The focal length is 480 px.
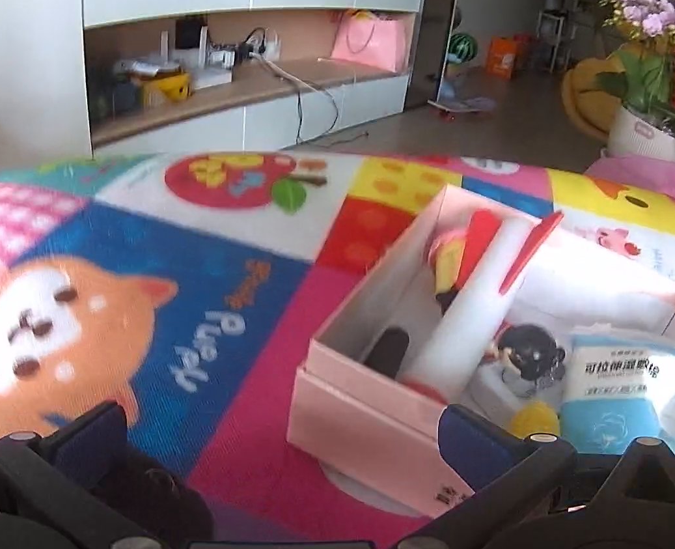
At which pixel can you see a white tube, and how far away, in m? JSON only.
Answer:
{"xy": [467, 322], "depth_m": 0.251}

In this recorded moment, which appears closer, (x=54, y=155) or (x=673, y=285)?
(x=673, y=285)

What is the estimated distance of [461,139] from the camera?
2.240 m

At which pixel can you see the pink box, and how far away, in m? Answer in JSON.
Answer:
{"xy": [365, 419], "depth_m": 0.190}

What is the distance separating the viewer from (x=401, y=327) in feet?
0.943

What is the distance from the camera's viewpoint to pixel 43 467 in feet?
0.226

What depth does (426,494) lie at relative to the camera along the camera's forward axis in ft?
0.640

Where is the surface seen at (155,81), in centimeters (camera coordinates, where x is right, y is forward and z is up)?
(-53.7, 131.9, 59.5)

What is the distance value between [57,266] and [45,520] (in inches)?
11.74

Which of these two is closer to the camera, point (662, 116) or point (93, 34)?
point (662, 116)

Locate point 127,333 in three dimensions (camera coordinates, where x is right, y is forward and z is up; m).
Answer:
(-0.125, 0.270, -0.035)

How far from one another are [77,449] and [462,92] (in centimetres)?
325.1

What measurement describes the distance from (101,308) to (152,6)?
115.5cm

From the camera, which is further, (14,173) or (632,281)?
(14,173)

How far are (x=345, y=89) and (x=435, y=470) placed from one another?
76.81 inches

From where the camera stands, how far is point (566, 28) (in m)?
4.614

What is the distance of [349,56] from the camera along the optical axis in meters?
2.172

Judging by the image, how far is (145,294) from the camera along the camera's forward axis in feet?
0.987

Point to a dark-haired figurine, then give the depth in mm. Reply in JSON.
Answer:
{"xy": [528, 357], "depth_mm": 253}

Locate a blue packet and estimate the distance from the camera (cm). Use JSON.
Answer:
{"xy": [617, 394], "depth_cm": 20.9}

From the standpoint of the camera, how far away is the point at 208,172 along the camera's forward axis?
43.3 cm
